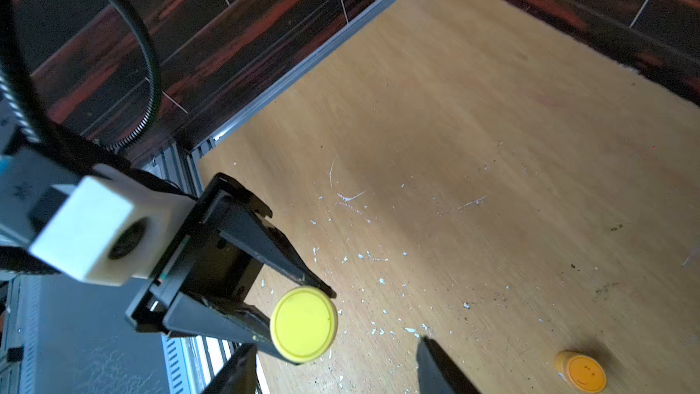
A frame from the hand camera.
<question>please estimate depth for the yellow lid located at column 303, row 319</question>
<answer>roughly 13.2 cm</answer>
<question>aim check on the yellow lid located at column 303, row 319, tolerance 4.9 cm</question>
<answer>yes</answer>
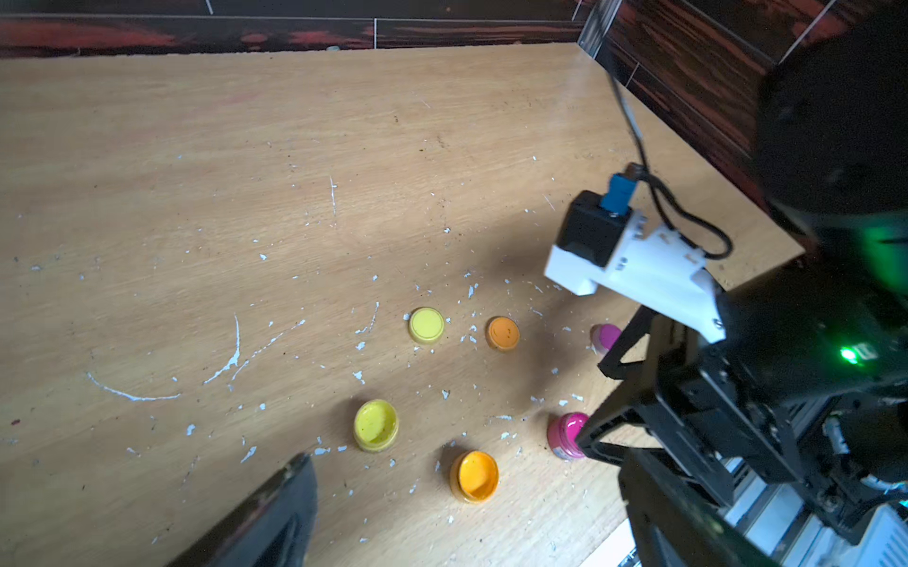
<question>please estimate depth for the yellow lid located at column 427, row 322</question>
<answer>roughly 30.1 cm</answer>
